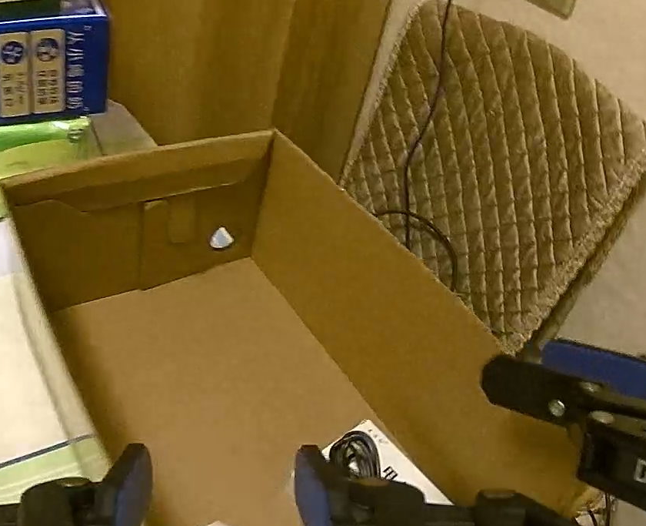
<question>how far away is the spot at pixel (x=537, y=524) from the camera in this shot
(1) 13 cm (2) 8 cm (3) 22 cm</question>
<answer>2</answer>
<question>is the spot at pixel (x=313, y=420) behind the spot at pixel (x=535, y=36) depth-wise
(1) No (2) Yes</question>
<answer>1</answer>
<question>How far away from the viewer does the spot at pixel (x=256, y=505) sit?
(1) 159 cm (2) 34 cm (3) 73 cm</question>
<answer>2</answer>
<question>quick check: the spot at pixel (x=380, y=236) or the spot at pixel (x=510, y=326) closer to cam?
(1) the spot at pixel (x=380, y=236) (2) the spot at pixel (x=510, y=326)</question>
<answer>1</answer>
<question>Please report the distance between the lens and the spot at pixel (x=271, y=72).
(1) 43 cm (2) 12 cm (3) 83 cm (4) 23 cm</question>
<answer>3</answer>
<question>How long would a straight line from the spot at pixel (x=510, y=326) to the spot at pixel (x=537, y=524) be?
(1) 28 cm (2) 71 cm (3) 45 cm (4) 18 cm</question>
<answer>2</answer>
